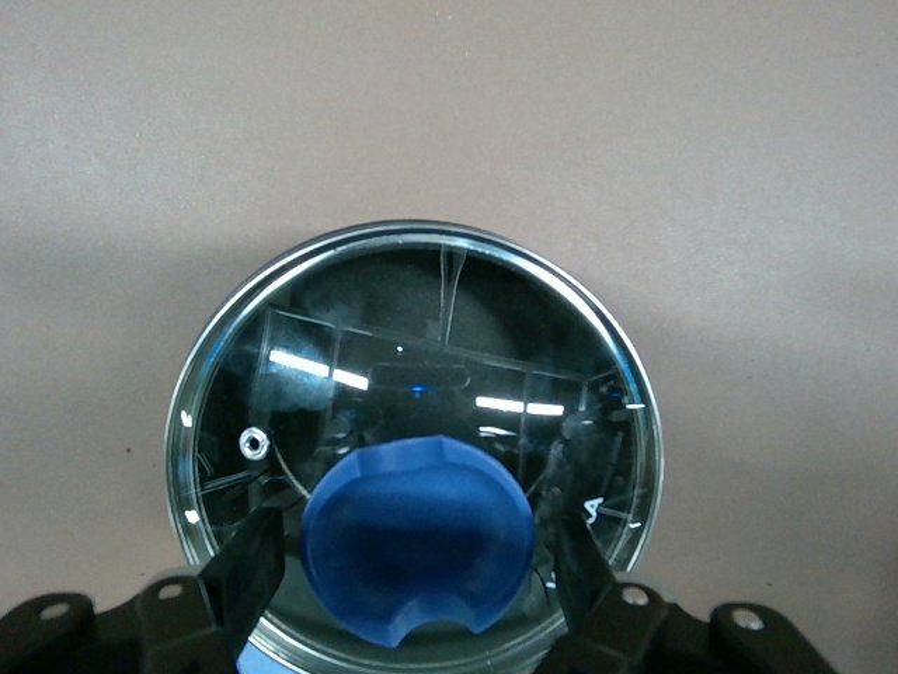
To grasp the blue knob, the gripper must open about 62 mm.
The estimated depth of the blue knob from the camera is 145 mm.
